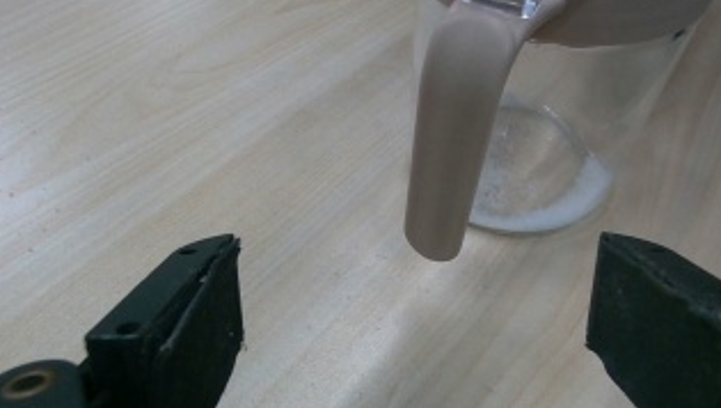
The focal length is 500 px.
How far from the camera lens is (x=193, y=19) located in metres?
0.281

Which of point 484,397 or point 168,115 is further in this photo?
point 168,115

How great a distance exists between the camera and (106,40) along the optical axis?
26.9 cm

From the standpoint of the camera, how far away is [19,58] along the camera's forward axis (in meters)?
0.258

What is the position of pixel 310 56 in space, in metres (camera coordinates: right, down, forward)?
(-0.025, -0.074, 0.255)

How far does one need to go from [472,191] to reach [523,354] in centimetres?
5.9

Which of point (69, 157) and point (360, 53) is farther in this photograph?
point (360, 53)

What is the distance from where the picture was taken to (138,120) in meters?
0.225

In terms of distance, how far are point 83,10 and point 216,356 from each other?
0.280 meters

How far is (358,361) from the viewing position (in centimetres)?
14.9

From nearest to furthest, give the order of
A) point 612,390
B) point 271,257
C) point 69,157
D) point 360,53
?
point 612,390
point 271,257
point 69,157
point 360,53

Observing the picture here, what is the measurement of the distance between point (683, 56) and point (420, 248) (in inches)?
7.85

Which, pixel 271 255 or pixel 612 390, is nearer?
pixel 612 390

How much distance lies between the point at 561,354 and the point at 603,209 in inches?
2.53

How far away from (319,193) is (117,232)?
7.5cm

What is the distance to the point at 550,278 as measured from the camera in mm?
166

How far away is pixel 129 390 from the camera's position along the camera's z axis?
0.210ft

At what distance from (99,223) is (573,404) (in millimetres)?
173

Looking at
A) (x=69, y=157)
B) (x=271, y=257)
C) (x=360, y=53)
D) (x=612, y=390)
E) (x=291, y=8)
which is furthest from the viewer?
(x=291, y=8)

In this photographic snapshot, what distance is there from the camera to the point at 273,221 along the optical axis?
18.6 cm

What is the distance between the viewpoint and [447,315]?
0.519ft

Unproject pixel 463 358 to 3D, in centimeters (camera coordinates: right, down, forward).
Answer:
(3.2, 4.7, 14.8)

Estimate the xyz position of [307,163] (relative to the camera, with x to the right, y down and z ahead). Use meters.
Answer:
(-0.021, -0.016, 0.205)
